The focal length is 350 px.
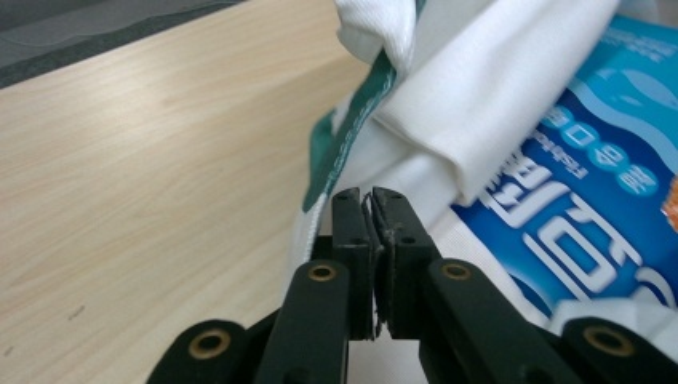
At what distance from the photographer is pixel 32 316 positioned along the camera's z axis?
0.19 metres

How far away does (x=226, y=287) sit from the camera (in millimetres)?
208

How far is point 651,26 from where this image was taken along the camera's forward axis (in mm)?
198

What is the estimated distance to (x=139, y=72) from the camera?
29.0 centimetres

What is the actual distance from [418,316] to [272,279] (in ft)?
0.49

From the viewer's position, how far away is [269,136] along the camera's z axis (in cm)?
26.4

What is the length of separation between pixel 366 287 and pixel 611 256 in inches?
5.28

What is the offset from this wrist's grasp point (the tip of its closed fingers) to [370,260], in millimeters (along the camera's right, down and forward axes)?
(-3, 8, -34)

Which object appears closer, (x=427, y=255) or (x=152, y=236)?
(x=427, y=255)

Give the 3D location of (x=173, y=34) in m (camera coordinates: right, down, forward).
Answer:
(-0.152, -0.144, 0.316)

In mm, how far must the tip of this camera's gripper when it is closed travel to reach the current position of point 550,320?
97

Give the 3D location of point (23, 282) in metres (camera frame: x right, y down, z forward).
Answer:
(-0.186, 0.053, 0.203)

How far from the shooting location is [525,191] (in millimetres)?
163

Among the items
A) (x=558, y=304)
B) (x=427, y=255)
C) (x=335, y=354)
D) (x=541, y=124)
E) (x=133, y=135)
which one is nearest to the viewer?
(x=335, y=354)

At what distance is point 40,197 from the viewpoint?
0.754ft

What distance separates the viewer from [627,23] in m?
0.20

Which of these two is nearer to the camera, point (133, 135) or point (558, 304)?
point (558, 304)

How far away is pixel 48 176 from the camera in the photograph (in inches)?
9.36

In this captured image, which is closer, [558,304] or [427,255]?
[427,255]

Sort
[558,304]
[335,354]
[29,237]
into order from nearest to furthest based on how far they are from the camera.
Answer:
[335,354] < [558,304] < [29,237]

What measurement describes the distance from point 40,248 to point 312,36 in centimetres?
26.4

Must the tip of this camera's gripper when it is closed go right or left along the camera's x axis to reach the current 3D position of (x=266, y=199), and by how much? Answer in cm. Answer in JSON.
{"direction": "left", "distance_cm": 6.0}

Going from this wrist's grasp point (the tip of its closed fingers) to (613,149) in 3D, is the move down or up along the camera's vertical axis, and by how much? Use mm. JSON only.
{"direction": "up", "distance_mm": 28}

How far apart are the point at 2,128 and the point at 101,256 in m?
0.14

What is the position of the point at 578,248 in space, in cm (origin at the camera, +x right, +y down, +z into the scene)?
(10.6, 2.5, 15.3)

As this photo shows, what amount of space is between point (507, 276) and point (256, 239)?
14.6 cm

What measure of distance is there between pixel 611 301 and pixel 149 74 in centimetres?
34.3
